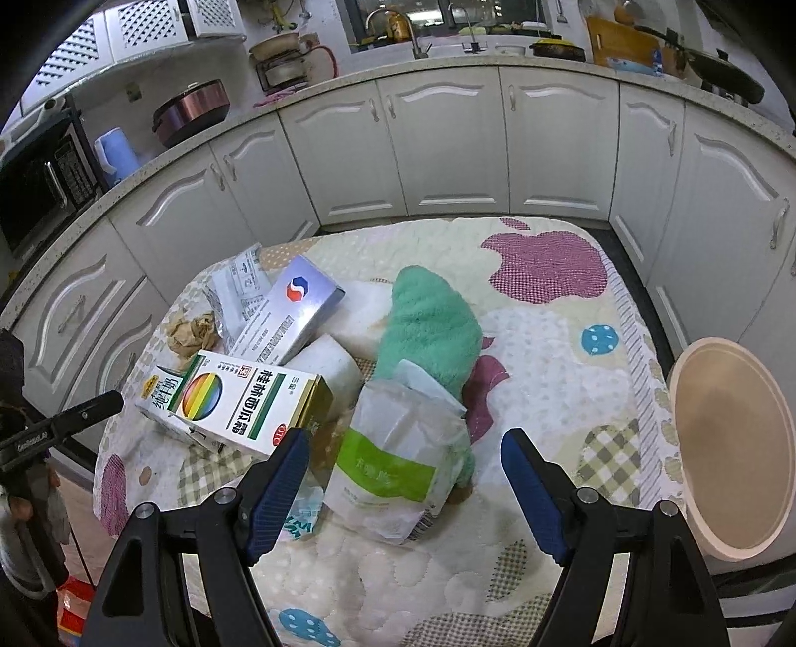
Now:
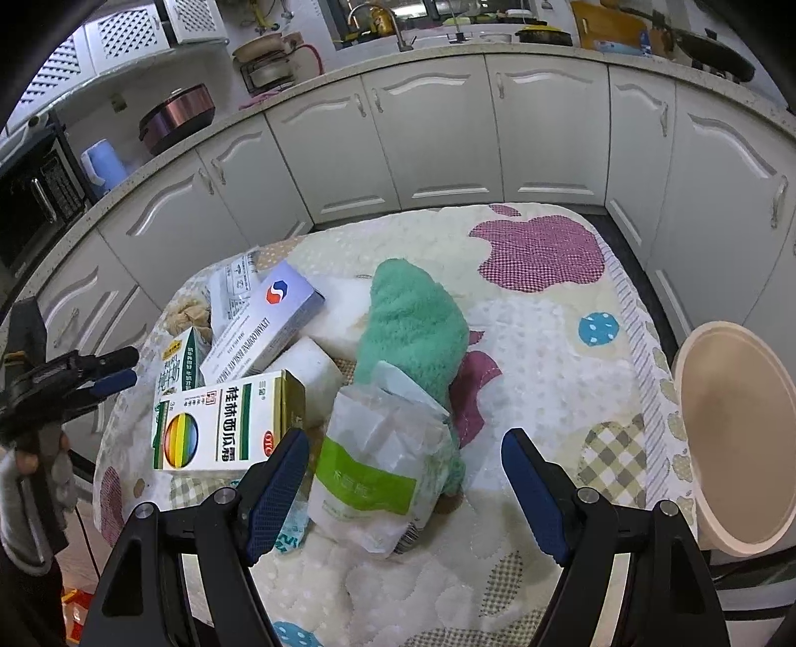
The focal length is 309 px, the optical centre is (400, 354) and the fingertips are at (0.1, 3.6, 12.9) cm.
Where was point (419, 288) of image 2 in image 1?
[438, 295]
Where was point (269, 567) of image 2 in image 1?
[281, 555]
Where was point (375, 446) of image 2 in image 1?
[398, 436]
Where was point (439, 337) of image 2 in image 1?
[456, 340]
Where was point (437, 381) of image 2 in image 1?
[453, 380]
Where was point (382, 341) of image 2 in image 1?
[403, 341]
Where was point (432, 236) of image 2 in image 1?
[445, 246]
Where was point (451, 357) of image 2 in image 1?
[467, 359]
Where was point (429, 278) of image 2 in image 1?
[447, 286]
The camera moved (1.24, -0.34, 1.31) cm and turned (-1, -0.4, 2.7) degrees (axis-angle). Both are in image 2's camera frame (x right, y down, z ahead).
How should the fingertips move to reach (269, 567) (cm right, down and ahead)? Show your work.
In image 1: (281, 555)
Lens distortion: too large to triangulate
Depth ≈ 13.9 cm
Right of the camera ≈ -7.8 cm
Down from the camera ≈ 12.7 cm
Offset = (right, down, depth) − fingertips = (-7.8, 12.7, 13.9) − (0.1, 3.6, 12.9) = (-7.9, 9.1, 1.0) cm
If I closed now, would that point be between the fingertips? no
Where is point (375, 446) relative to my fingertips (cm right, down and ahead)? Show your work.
In image 1: (398, 436)
Lens distortion: small
Without the rotation = (398, 436) rotated by (1, 0.4, -2.7) degrees = (404, 430)
Disparity in x = 404 − 375 = 29 px
Pixels from centre = 404 − 400 = 4 px
Depth = (focal length × move right − pixels from centre × move ahead) / disparity = (309 × 1.24 − 4 × 1.31) / 29 = (383.16 − 5.24) / 29 = 377.92 / 29 = 13.0 cm
Right of the camera = (x − centre x) × depth / focal length = (375 − 400) × 13.0 / 309 = -1.1 cm
Down from the camera = (y − centre y) × depth / focal length = (446 − 354) × 13.0 / 309 = 3.9 cm
Offset = (right, down, depth) − fingertips = (-1.1, 3.9, 13.0) − (0.1, 3.6, 12.9) = (-1.2, 0.3, 0.1) cm
If I closed now, would that point be between the fingertips? yes
